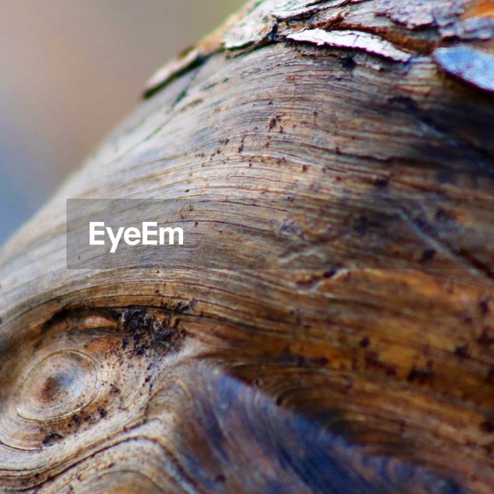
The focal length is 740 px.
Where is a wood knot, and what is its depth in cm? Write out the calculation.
Pixel: (59, 386)
Edges: (18, 412), (96, 363)
Span in the image = √((96 - 18)² + (412 - 363)²) = 92 px
True span ≈ 2.0 cm
Distance = focal length · true span / span in the image = 740 · 2.0 / 92 = 16.1 cm
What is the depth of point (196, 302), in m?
0.147
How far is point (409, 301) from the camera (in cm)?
12.8
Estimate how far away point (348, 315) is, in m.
0.132
